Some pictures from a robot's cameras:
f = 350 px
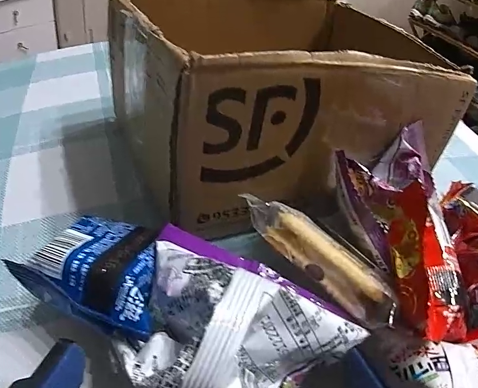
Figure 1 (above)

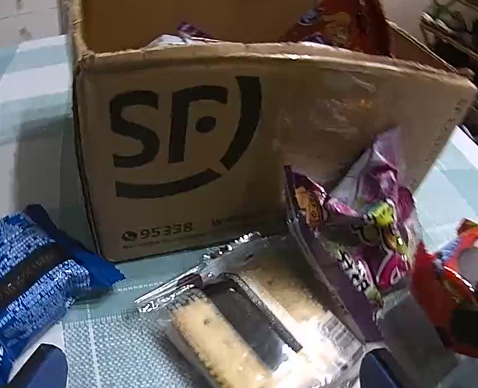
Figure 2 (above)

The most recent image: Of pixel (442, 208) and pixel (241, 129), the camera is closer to pixel (241, 129).
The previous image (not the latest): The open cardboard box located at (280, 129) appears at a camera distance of 18 cm.
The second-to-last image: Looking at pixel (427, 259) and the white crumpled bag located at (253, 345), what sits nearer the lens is the white crumpled bag located at (253, 345).
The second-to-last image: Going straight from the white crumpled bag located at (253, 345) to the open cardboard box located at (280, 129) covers 11 cm.
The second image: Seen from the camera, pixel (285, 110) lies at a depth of 16 cm.
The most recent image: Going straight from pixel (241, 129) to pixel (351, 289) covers 10 cm.
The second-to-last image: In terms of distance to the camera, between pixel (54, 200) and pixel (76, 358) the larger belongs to pixel (54, 200).
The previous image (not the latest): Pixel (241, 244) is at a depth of 23 cm.
